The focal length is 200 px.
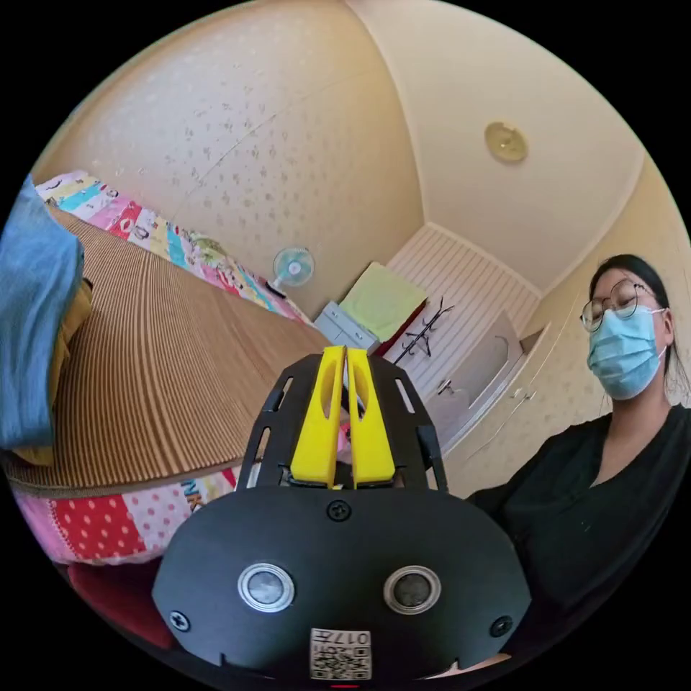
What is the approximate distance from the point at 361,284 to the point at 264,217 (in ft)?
5.373

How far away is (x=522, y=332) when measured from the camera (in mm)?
2174

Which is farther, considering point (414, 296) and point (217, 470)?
point (414, 296)

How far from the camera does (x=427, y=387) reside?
8.419 feet

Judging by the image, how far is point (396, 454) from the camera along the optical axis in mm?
66

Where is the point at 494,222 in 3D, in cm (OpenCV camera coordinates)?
(193.6, -170.0, 192.8)

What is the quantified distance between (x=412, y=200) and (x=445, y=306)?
65.36 inches

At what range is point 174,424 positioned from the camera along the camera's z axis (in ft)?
0.741

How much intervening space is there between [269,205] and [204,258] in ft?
2.668

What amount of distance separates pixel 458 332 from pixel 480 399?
950 millimetres

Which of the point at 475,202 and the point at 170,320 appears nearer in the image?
the point at 170,320

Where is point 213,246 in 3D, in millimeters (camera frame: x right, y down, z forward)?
(-932, -731, 1116)

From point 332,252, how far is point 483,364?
7.492ft

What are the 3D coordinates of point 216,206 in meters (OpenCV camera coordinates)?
(-0.992, -1.093, 1.103)

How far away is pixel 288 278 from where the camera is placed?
68.80 inches

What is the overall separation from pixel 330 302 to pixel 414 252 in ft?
5.169

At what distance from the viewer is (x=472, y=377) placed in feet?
7.338

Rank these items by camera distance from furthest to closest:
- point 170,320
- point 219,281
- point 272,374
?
point 219,281 → point 272,374 → point 170,320

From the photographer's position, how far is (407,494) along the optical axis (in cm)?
4.9

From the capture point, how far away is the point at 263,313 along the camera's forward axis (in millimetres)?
1024

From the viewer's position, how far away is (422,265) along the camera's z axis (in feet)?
9.170

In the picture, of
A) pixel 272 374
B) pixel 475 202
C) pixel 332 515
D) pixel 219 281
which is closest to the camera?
pixel 332 515

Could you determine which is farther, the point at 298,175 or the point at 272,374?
the point at 298,175
